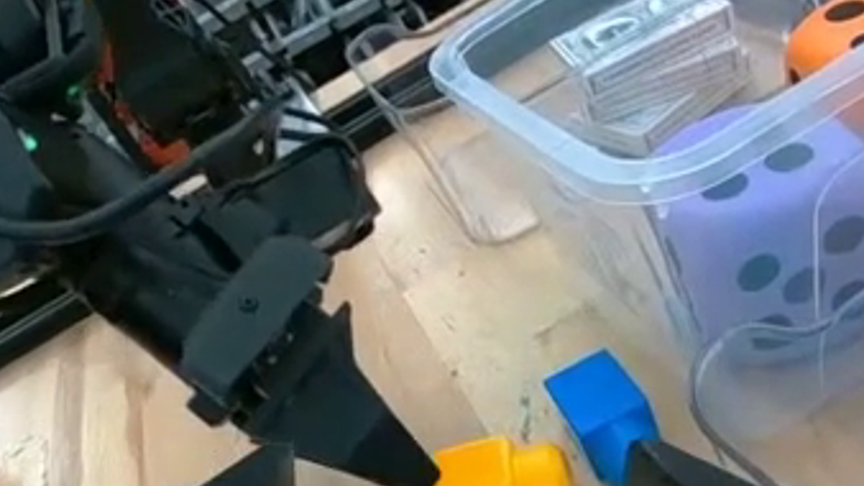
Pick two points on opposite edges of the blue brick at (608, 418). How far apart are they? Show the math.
True size: about 3.2 cm
Opposite edges: (577, 437), (646, 397)
Size in the image = sqrt((646 - 577)^2 + (437 - 397)^2) = 80 px
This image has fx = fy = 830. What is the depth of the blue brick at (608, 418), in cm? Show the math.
Depth = focal length * true size / size in the image = 830 * 3.2 / 80 = 33.2 cm
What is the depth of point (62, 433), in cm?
57.6
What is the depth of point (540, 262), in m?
0.47
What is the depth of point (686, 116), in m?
0.49
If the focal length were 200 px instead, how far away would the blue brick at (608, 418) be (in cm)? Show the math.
Depth = focal length * true size / size in the image = 200 * 3.2 / 80 = 8.0 cm
